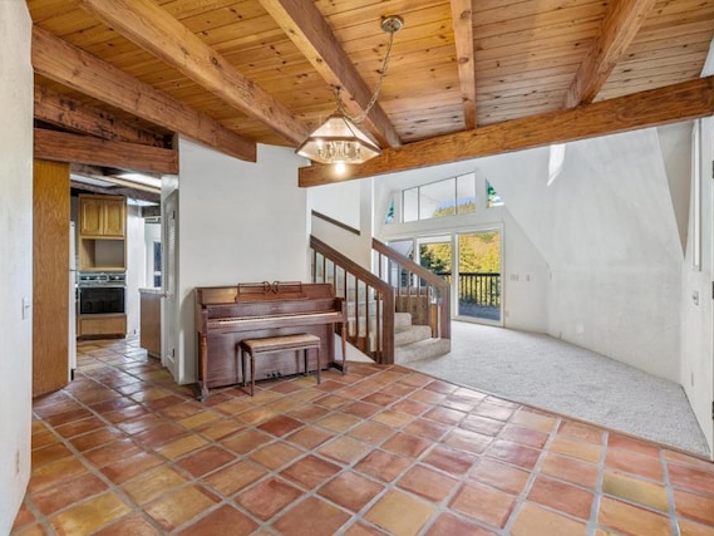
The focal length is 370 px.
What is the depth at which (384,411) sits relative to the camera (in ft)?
10.1

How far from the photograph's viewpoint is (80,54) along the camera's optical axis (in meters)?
2.58

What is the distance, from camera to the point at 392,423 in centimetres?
282

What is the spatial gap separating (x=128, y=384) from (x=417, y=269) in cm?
376

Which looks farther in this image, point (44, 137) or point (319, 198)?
point (319, 198)

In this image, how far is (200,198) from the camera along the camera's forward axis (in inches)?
151

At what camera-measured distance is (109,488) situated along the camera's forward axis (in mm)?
2044

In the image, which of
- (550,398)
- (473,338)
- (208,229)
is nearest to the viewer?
(550,398)

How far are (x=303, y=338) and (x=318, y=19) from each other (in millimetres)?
2728

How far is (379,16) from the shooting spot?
2.15 m

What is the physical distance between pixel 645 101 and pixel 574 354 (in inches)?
131

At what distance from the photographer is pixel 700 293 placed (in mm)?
2624

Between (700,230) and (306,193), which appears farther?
(306,193)

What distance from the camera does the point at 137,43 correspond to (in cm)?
217

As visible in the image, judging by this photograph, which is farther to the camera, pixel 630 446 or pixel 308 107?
pixel 308 107

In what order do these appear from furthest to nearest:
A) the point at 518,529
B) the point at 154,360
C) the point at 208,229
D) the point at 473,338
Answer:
1. the point at 473,338
2. the point at 154,360
3. the point at 208,229
4. the point at 518,529

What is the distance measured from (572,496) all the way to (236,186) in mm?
3872

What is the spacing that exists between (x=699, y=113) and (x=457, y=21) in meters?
1.76

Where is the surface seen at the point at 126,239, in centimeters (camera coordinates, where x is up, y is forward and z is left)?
(47, 612, 378)

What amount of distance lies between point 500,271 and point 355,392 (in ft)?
15.1

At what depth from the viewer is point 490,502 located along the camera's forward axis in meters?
1.89

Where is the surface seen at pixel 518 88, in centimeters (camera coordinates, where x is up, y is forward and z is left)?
(147, 298, -133)

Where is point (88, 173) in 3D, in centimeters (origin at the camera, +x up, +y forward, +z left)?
(123, 488, 350)
